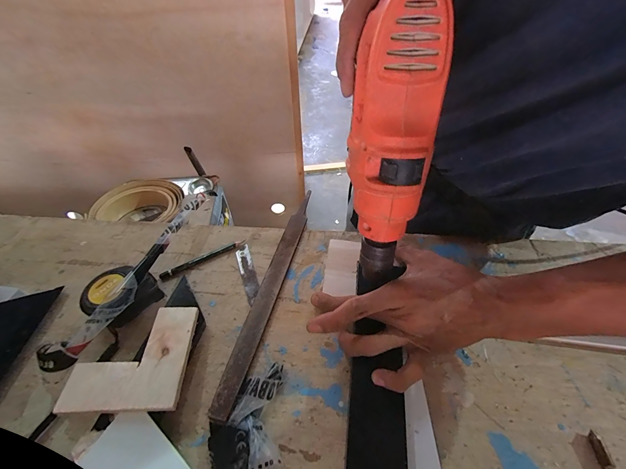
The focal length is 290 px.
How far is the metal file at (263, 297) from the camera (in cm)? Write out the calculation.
Opposite edges: (310, 191), (214, 423)
True size parallel to the image plane ≈ 29.8 cm
Size in pixels = √((310 − 214)² + (423 − 191)²) = 251 px
Distance = focal length × true size ÷ size in pixels = 290 × 29.8 ÷ 251 = 34.4 cm
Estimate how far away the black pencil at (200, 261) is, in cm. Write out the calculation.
Opposite edges: (160, 279), (243, 241)
True size parallel to the image plane ≈ 11.6 cm
Size in pixels = √((243 − 160)² + (279 − 241)²) = 91 px
Distance = focal length × true size ÷ size in pixels = 290 × 11.6 ÷ 91 = 37.0 cm
